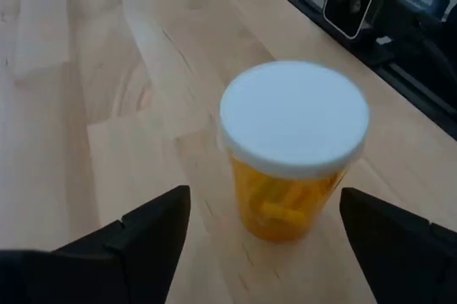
Judging by the image, how wide do you think the white cap @ (295, 112) is?
4.4 centimeters
How far does the white cap @ (295, 112) lie from the point of view of this shot?
8.3 centimeters
